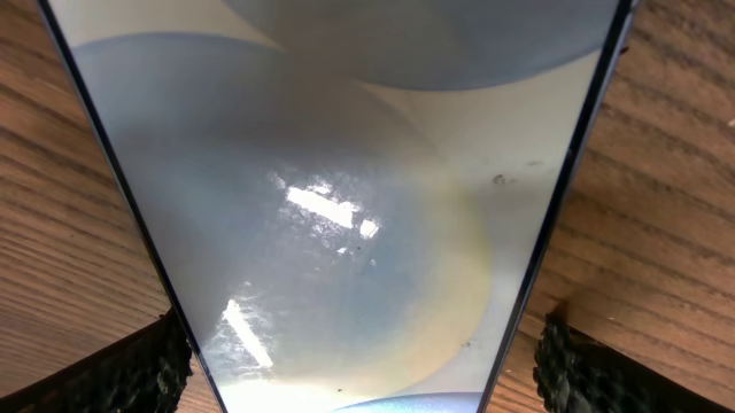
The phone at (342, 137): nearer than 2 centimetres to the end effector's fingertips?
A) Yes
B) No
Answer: B) No
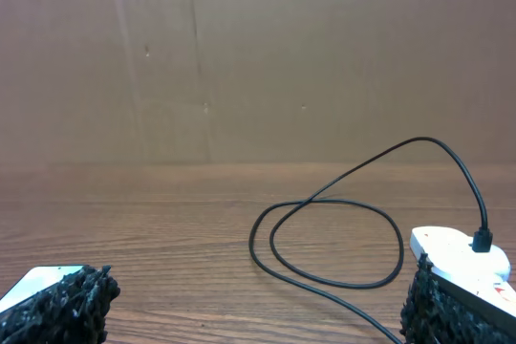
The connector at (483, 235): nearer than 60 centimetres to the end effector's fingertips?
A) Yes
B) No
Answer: A) Yes
